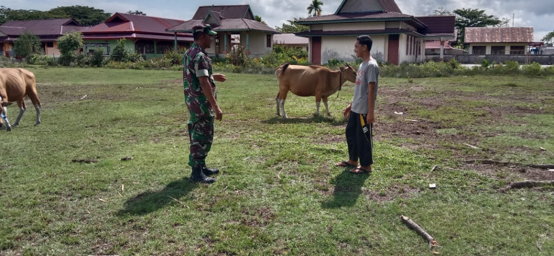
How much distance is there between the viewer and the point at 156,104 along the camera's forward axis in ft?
41.3

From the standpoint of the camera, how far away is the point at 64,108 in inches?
464

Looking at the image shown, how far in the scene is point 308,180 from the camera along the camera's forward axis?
5488 millimetres

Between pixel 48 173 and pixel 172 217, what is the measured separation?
2592 mm

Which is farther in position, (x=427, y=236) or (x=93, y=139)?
(x=93, y=139)

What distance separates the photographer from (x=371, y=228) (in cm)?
405

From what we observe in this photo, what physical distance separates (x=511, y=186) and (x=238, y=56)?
89.8 feet

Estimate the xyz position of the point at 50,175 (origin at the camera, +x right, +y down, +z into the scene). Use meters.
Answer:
(-3.15, 0.66, 5.69)

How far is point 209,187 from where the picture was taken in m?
5.17

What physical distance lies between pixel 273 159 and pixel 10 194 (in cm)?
349

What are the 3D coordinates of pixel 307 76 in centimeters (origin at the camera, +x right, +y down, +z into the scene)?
(74, -126, 1003)

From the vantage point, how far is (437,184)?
5227 millimetres

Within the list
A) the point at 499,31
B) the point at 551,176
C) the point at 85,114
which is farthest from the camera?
the point at 499,31

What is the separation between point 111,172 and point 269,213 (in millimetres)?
2670

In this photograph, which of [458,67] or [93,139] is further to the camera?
[458,67]

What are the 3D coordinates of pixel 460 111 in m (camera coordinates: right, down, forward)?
(4.86, -0.43, 10.81)

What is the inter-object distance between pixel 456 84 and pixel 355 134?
14376 millimetres

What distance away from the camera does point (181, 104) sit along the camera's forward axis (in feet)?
41.2

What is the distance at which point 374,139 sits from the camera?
7738 millimetres

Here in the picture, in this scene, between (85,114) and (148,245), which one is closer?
(148,245)

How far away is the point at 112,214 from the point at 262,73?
23.1 metres

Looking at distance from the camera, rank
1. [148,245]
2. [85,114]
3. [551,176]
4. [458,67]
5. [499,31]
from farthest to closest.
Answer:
1. [499,31]
2. [458,67]
3. [85,114]
4. [551,176]
5. [148,245]

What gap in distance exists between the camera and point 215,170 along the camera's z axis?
570cm
